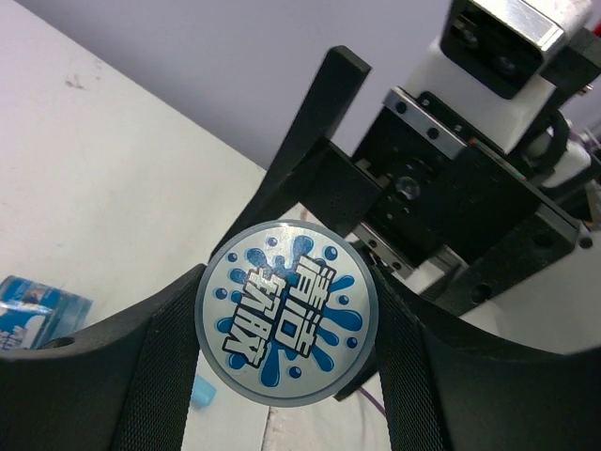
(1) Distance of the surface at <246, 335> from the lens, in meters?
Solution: That's 0.121 m.
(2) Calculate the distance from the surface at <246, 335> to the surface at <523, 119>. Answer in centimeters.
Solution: 14.3 cm
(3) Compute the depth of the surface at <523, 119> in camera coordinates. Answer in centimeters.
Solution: It's 15.5 cm away.
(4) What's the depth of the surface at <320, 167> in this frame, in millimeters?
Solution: The camera is 208 mm from the surface at <320, 167>.
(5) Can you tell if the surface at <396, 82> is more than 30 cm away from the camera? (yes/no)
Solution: yes
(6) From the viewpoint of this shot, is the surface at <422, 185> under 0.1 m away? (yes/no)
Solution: no
